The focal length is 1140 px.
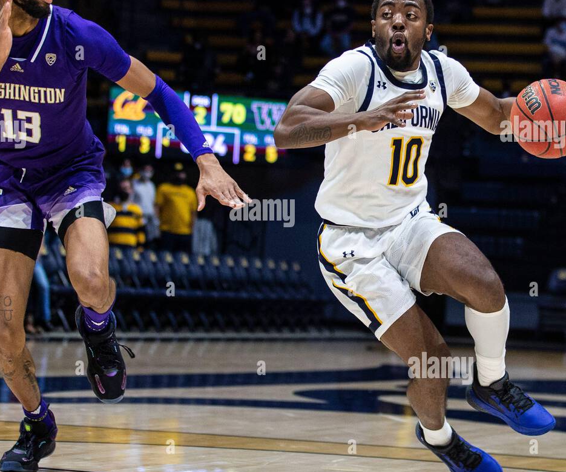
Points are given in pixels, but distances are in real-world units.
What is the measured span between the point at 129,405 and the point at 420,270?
343cm

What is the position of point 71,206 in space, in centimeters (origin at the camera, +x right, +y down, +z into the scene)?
(-91, -13, 492)

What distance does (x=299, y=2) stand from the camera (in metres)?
22.5

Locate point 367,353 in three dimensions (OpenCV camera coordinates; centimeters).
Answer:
(108, 150, 1466)

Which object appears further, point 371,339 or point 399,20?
point 371,339

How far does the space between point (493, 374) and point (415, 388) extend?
34 cm

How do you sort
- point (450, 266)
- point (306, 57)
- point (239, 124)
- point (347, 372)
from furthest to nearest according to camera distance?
point (306, 57), point (239, 124), point (347, 372), point (450, 266)

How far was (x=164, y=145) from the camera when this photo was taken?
17.4 metres

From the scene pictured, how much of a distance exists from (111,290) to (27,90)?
3.04 feet

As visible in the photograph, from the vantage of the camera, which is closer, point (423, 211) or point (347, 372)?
point (423, 211)

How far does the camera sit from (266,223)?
20.5 m

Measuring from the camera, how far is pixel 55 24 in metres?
4.94

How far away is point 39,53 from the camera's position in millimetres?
4871

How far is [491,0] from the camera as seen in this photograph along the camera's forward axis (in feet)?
75.6

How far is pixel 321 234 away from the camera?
5063 mm

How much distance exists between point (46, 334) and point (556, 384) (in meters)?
6.06

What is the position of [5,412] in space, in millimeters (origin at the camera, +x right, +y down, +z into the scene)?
(-1675, 1062, 6866)

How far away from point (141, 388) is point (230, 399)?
2.89ft

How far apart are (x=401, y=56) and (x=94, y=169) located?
4.76 feet

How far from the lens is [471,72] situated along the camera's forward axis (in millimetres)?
21296

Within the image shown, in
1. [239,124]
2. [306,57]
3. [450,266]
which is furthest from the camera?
[306,57]

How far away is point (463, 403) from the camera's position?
876 centimetres

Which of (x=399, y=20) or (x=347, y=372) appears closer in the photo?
(x=399, y=20)
